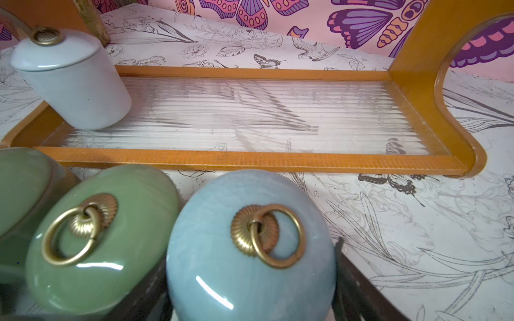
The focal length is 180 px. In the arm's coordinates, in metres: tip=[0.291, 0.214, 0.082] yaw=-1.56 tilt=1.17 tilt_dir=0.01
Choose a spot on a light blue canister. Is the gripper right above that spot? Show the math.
Light blue canister: pixel (225, 284)
Spot straight below the gripper: (253, 260)
Error right in the image ≈ -0.009 m
Error up in the image ≈ -0.014 m
Image right, in the arm's axes = (cos(yaw), sin(yaw)) = (cos(-1.56), sin(-1.56)) = (0.011, -1.000)
Image up, in the arm's axes = (-sin(yaw), cos(yaw)) = (1.000, 0.011)
Move = error right × image right + error up × image up = -0.009 × (0.011, -1.000) + (-0.014) × (1.000, 0.011) = (-0.014, 0.009) m
Goal = tip + move = (0.291, 0.214) + (-0.014, 0.009) = (0.277, 0.223) m
Length of the move = √((-0.014)² + 0.009²) = 0.017 m
Lined up (within 0.02 m)? 0.017 < 0.02, so yes
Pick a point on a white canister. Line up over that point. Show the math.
White canister: pixel (61, 61)
Spot straight below the gripper: (253, 260)
Error right in the image ≈ -0.174 m
Error up in the image ≈ 0.142 m
Image right, in the arm's axes = (cos(yaw), sin(yaw)) = (cos(-1.56), sin(-1.56)) = (0.011, -1.000)
Image up, in the arm's axes = (-sin(yaw), cos(yaw)) = (1.000, 0.011)
Move = error right × image right + error up × image up = -0.174 × (0.011, -1.000) + 0.142 × (1.000, 0.011) = (0.140, 0.176) m
Goal = tip + move = (0.291, 0.214) + (0.140, 0.176) = (0.431, 0.390) m
Length of the move = √(0.140² + 0.176²) = 0.225 m
Lined up before moving (within 0.02 m)? 0.225 ≥ 0.02, so no
